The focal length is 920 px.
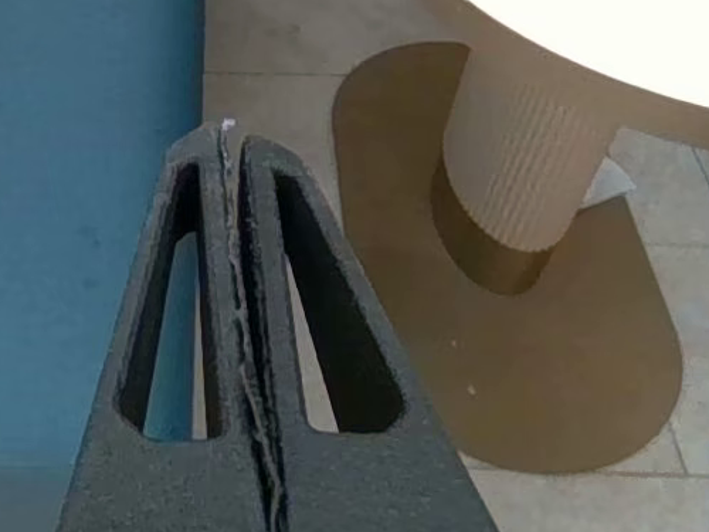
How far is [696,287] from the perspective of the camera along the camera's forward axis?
1.308 m

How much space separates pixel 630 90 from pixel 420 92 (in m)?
1.086

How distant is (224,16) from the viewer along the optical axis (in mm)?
1498

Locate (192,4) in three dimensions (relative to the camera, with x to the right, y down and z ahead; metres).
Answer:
(-0.147, -0.236, 0.811)

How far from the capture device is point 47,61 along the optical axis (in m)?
0.715

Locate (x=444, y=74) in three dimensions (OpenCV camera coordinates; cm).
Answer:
(13.0, -29.7, 147.3)

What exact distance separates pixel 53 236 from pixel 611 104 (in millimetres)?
381

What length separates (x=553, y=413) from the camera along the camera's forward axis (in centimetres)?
114.8

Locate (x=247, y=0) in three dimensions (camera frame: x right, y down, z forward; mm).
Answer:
(-182, -446, 1526)

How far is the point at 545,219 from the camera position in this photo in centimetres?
113.9

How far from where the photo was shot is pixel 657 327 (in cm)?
124.5

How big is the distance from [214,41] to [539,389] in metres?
0.724

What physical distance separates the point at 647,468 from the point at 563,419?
0.319 feet

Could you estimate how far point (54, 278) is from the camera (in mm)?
585

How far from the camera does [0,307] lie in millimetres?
564

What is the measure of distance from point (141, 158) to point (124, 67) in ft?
0.346

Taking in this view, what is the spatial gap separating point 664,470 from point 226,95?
0.753m

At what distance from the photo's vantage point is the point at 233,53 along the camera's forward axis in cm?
144.2
